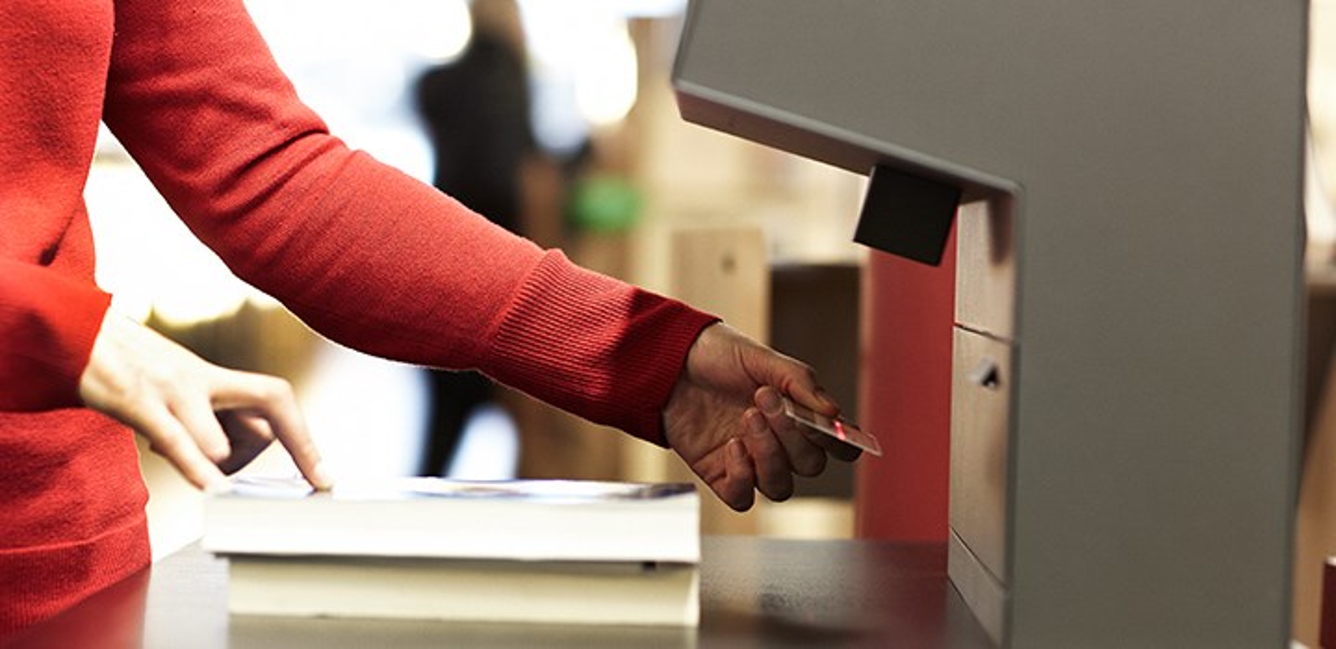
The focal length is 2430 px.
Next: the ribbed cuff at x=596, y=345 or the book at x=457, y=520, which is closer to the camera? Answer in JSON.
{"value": "book"}
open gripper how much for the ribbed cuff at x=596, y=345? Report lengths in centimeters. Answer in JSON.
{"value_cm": 9.6}
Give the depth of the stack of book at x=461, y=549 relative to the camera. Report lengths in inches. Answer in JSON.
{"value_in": 40.4}
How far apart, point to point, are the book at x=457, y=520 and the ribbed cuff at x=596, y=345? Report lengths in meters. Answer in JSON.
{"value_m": 0.258}
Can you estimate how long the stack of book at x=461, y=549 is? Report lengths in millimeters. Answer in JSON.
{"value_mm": 212}
